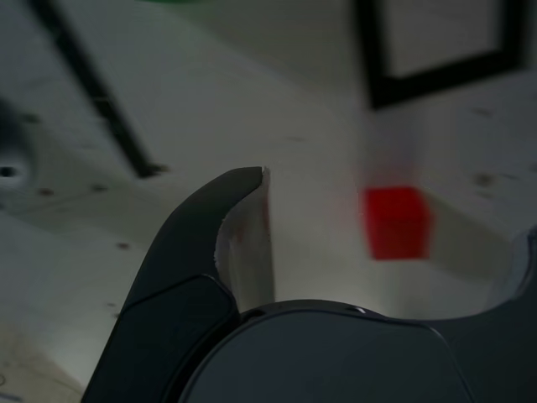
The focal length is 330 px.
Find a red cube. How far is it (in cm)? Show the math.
Pixel: (396, 222)
Edges: (364, 224), (431, 221)
Span in pixels = sqrt((431 - 364)**2 + (224 - 221)**2) = 67 px
Real span ~ 4.7 cm
Depth = focal length * real span / span in pixels = 330 * 4.7 / 67 = 23.1 cm
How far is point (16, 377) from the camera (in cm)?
50.3
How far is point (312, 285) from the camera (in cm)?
33.3
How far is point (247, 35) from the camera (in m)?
0.206
